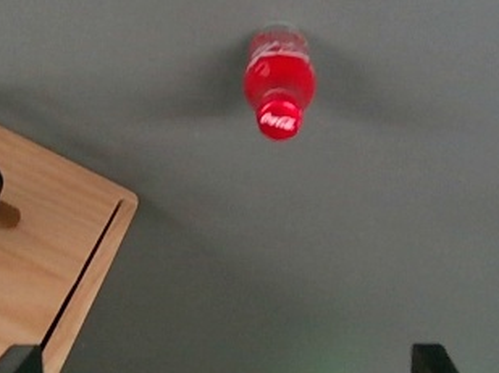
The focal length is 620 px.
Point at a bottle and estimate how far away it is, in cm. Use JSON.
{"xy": [278, 73], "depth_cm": 42.3}
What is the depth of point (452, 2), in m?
0.533
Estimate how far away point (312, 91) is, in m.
0.445
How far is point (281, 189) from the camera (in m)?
0.598
